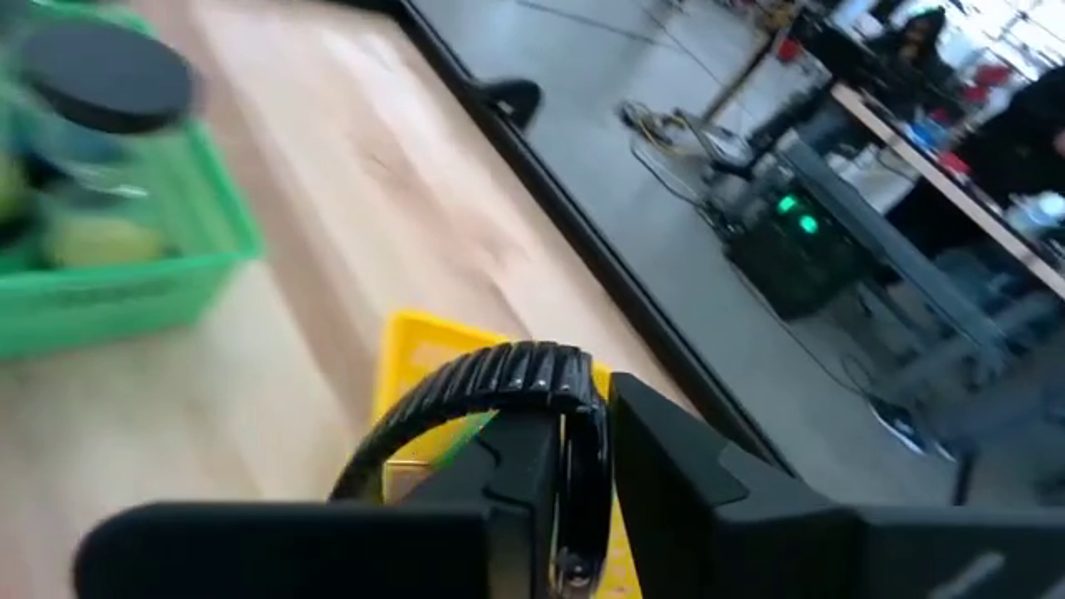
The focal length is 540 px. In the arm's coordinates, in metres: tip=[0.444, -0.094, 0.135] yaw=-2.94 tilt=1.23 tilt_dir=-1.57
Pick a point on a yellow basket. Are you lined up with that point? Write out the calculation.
Yellow basket: pixel (426, 340)
Going straight down, the gripper lands at: (585, 392)
Error right in the image ≈ -0.010 m
Error up in the image ≈ 0.089 m
Image right, in the arm's axes = (cos(yaw), sin(yaw)) = (cos(-2.94), sin(-2.94)) = (-0.980, -0.200)
Image up, in the arm's axes = (-sin(yaw), cos(yaw)) = (0.200, -0.980)
Move = error right × image right + error up × image up = -0.010 × (-0.980, -0.200) + 0.089 × (0.200, -0.980) = (0.028, -0.085) m
New position = tip + move = (0.444, -0.094) + (0.028, -0.085) = (0.472, -0.179) m
Distance to move = √(0.028² + (-0.085)²) = 0.089 m
Lined up (within 0.02 m)? 0.089 ≥ 0.02, so no
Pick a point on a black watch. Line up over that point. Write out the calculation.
Black watch: pixel (530, 375)
Going straight down, the gripper lands at: (585, 392)
Error right in the image ≈ -0.017 m
Error up in the image ≈ -0.008 m (measured in the arm's xy plane; from this camera angle, the point appears above the landing spot)
Image right, in the arm's axes = (cos(yaw), sin(yaw)) = (cos(-2.94), sin(-2.94)) = (-0.980, -0.200)
Image up, in the arm's axes = (-sin(yaw), cos(yaw)) = (0.200, -0.980)
Move = error right × image right + error up × image up = -0.017 × (-0.980, -0.200) + (-0.008) × (0.200, -0.980) = (0.015, 0.011) m
New position = tip + move = (0.444, -0.094) + (0.015, 0.011) = (0.459, -0.083) m
Distance to move = √(0.015² + 0.011²) = 0.019 m
Lined up before moving (within 0.02 m)? 0.019 < 0.02, so yes
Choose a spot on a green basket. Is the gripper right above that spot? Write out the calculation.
Green basket: pixel (69, 308)
Going straight down, the gripper lands at: (585, 392)
Error right in the image ≈ -0.131 m
Error up in the image ≈ 0.065 m
Image right, in the arm's axes = (cos(yaw), sin(yaw)) = (cos(-2.94), sin(-2.94)) = (-0.980, -0.200)
Image up, in the arm's axes = (-sin(yaw), cos(yaw)) = (0.200, -0.980)
Move = error right × image right + error up × image up = -0.131 × (-0.980, -0.200) + 0.065 × (0.200, -0.980) = (0.141, -0.038) m
New position = tip + move = (0.444, -0.094) + (0.141, -0.038) = (0.585, -0.132) m
Distance to move = √(0.141² + (-0.038)²) = 0.146 m
Lined up (within 0.02 m)? 0.146 ≥ 0.02, so no
